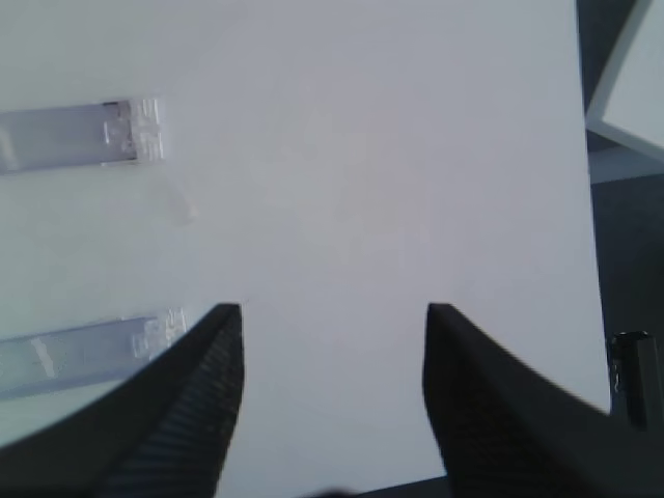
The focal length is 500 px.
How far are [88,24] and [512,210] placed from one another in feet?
0.924

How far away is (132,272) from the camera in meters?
0.300

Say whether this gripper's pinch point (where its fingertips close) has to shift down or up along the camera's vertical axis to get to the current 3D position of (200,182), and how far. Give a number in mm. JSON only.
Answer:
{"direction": "up", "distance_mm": 56}

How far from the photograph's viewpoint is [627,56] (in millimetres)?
418

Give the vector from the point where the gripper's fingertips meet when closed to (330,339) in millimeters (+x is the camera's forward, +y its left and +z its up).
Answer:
(198, 2, -42)

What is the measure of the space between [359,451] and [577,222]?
0.686 feet

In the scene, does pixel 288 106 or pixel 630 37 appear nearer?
pixel 288 106

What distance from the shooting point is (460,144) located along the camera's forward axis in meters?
0.330

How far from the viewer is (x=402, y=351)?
32.9cm

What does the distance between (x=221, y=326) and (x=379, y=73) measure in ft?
0.827

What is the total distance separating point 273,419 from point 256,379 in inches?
1.09

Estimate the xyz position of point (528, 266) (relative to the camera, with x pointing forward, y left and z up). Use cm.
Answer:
(34.0, -13.0, -2.2)

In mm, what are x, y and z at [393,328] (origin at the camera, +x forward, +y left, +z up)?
(328, -38, -62)

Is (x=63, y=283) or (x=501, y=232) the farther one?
(x=501, y=232)

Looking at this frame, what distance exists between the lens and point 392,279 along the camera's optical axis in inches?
12.85

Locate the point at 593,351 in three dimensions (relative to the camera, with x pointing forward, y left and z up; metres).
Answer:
(0.349, -0.177, -0.081)

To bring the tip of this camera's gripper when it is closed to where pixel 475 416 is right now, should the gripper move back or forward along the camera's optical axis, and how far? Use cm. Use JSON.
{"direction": "back", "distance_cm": 3.7}

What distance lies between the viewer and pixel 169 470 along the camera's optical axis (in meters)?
0.072

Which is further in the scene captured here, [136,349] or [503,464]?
[136,349]

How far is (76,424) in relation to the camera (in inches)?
2.75

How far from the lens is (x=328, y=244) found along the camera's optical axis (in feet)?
1.046

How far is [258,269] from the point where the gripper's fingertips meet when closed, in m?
0.195

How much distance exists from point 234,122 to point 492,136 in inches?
6.51

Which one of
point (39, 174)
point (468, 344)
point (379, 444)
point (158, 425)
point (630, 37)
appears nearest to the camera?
point (158, 425)

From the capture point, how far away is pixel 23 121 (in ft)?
0.944

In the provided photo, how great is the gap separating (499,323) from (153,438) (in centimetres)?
30.5

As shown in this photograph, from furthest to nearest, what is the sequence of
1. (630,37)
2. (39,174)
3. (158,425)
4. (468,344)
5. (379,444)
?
1. (630,37)
2. (379,444)
3. (39,174)
4. (468,344)
5. (158,425)
